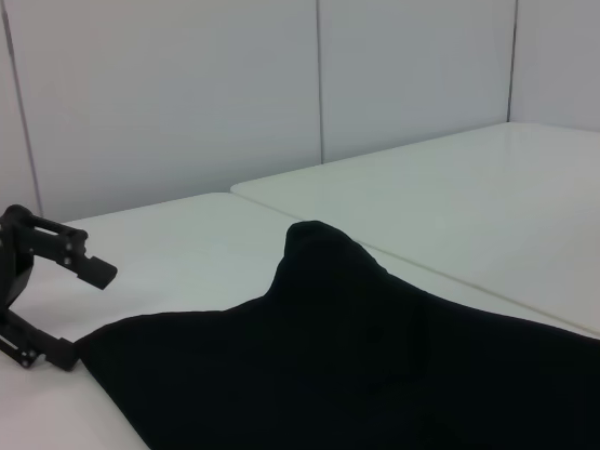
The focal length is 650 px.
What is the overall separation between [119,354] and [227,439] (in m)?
0.11

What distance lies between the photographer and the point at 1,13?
677 millimetres

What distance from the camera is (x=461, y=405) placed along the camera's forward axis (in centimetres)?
36.5

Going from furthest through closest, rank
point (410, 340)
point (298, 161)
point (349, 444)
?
point (298, 161)
point (410, 340)
point (349, 444)

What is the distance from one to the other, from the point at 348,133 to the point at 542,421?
0.65 m

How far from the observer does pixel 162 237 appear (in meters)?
0.66

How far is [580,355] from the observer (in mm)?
408

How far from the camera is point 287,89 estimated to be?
0.87 m

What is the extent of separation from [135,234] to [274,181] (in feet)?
0.78

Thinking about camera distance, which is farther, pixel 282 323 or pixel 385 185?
pixel 385 185

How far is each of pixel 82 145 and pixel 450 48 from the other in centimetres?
57.4

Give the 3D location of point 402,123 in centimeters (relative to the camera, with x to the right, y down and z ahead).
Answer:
(15.7, -15.5, 100.2)

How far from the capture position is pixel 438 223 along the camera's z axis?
0.66 m

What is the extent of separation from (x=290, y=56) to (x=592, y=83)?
1.573ft

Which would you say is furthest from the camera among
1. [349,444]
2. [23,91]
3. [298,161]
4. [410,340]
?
[298,161]

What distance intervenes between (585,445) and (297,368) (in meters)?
0.16

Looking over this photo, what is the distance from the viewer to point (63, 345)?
42.4cm

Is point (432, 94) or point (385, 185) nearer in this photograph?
point (385, 185)

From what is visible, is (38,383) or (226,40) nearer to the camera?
(38,383)

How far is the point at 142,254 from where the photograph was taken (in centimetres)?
61.3

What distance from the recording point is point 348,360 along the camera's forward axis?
412 mm

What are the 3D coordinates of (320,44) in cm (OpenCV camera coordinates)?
(2.8, -24.3, 88.2)

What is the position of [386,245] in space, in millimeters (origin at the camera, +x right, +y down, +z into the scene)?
(81, 19, 609)
